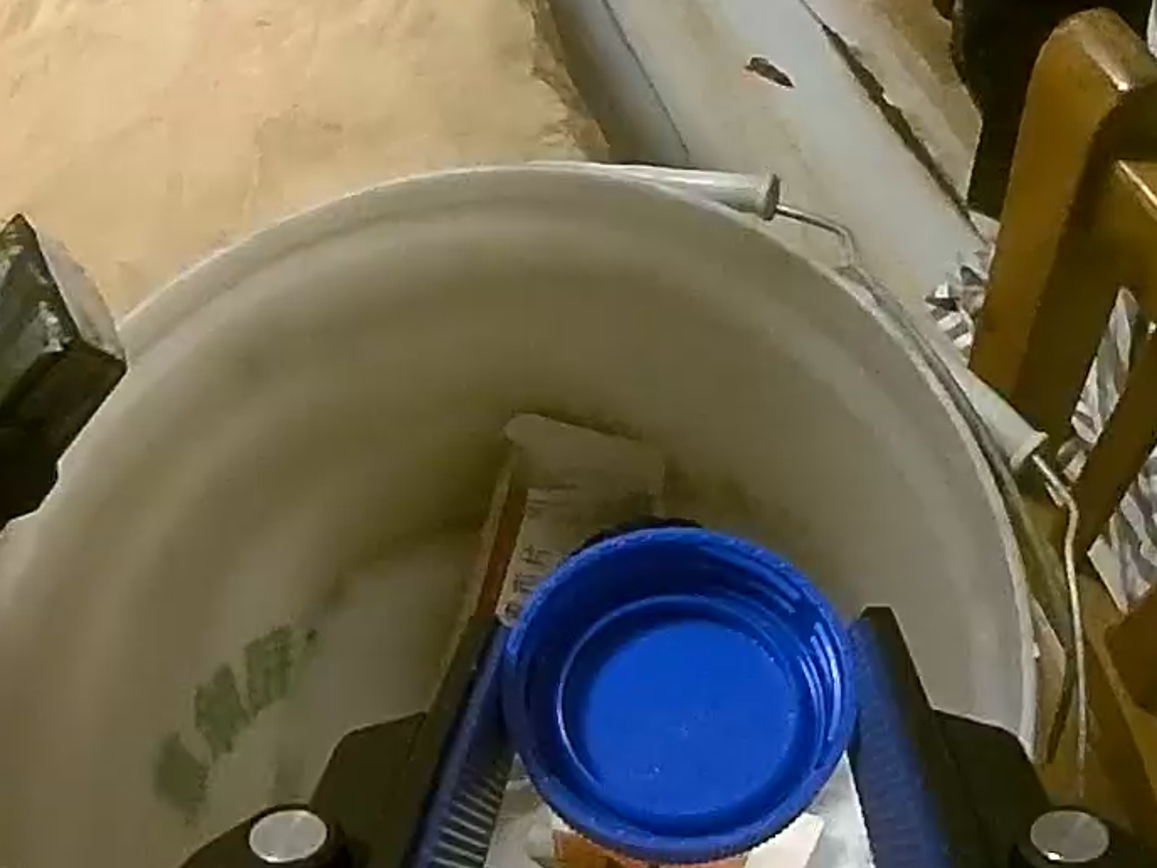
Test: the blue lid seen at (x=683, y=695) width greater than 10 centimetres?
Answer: no
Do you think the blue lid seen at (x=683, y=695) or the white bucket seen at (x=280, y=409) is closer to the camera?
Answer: the blue lid
